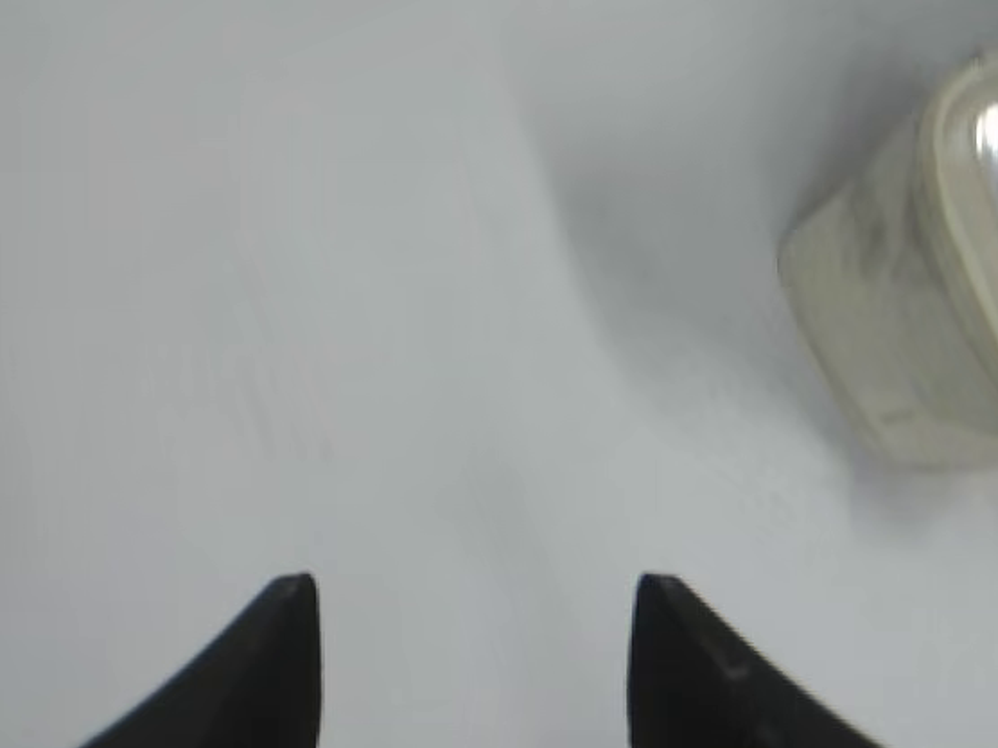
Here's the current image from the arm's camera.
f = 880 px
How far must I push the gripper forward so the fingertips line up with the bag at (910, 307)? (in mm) 200
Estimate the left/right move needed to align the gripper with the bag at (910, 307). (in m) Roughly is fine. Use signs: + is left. -0.15
